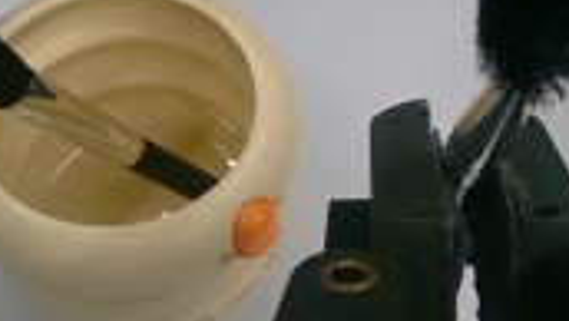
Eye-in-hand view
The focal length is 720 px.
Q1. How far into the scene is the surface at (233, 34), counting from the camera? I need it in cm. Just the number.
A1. 22.2

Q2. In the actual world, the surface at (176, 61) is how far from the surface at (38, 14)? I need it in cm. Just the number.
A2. 5.2

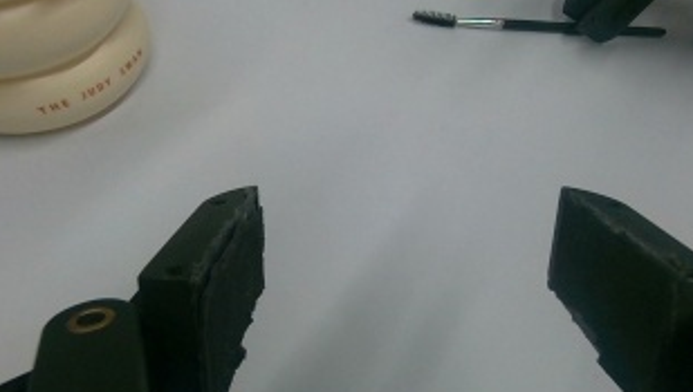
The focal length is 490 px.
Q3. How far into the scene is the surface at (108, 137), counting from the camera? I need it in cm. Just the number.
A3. 22.8

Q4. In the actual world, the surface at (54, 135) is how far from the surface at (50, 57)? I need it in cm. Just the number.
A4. 4.6

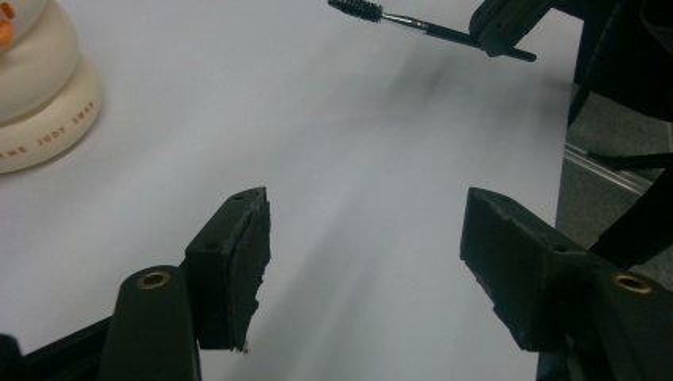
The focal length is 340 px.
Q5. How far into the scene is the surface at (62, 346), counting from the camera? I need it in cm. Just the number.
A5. 5.9

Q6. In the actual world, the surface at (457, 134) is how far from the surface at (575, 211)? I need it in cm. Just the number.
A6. 114.1

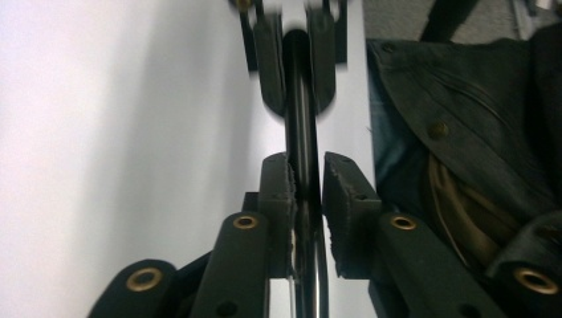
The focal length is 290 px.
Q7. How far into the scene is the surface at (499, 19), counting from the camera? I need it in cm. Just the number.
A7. 107.9

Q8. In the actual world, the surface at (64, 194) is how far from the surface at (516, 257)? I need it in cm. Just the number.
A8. 34.1

